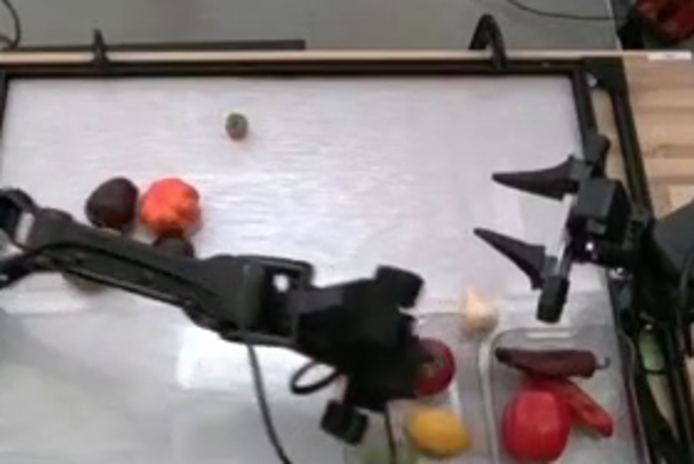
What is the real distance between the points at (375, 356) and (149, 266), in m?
0.236
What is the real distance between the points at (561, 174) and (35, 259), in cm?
48.4
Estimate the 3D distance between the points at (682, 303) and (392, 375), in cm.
37.8
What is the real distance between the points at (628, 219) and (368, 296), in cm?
24.1
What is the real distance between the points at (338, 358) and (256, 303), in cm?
11.3
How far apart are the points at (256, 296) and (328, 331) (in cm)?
7.2
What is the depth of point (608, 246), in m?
0.660
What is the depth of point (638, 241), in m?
0.699
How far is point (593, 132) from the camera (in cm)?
74.7
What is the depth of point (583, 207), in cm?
67.4
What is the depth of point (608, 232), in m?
0.664
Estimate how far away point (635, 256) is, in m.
0.695
